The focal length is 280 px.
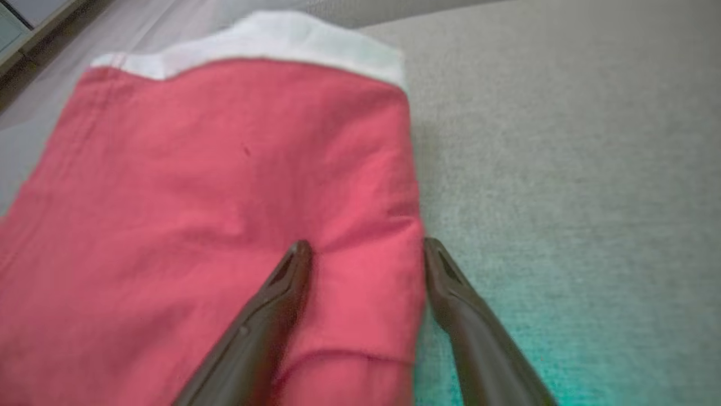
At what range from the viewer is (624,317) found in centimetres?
7.9

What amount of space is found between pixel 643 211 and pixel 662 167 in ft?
0.08

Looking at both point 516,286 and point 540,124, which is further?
point 540,124

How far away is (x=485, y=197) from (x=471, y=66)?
0.295ft

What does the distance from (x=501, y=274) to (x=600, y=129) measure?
0.08 meters

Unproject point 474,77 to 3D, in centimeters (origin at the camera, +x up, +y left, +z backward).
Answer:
(7.8, -6.0, -14.5)

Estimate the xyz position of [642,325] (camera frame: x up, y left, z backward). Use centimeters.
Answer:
(-2.9, -8.2, -7.7)

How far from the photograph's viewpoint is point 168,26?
53.41 inches

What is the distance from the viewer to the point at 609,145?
0.11 meters

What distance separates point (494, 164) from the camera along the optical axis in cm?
11.3

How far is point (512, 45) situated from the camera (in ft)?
0.51

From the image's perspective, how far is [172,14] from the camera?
1.45 meters

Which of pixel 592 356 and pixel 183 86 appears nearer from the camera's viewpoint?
pixel 592 356

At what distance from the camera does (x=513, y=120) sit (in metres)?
0.12

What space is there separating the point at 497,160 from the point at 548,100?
45 millimetres

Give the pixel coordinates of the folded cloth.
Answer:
(225, 168)

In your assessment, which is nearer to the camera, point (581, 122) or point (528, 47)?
point (581, 122)

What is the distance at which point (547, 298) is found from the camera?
8.6cm
